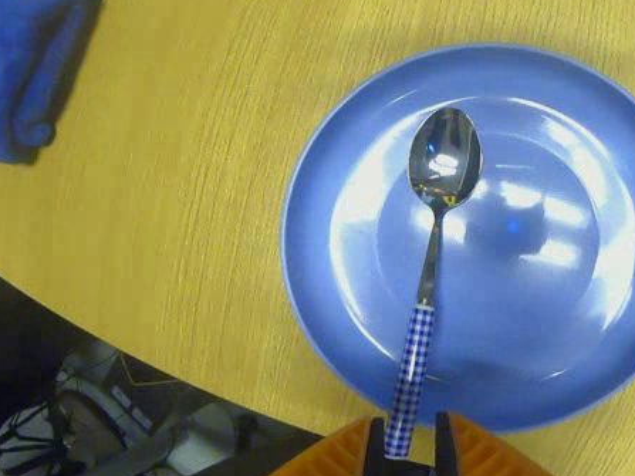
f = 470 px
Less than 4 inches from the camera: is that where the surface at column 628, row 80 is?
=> no
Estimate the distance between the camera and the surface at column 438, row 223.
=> 9.1 inches, roughly.
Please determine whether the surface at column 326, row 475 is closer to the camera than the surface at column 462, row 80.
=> yes
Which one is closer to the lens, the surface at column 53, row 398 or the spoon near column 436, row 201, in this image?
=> Going with the spoon near column 436, row 201.
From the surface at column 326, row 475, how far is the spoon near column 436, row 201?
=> About 6.5 inches apart.
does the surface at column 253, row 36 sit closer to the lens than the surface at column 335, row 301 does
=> no
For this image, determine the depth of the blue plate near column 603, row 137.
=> About 7.8 inches.
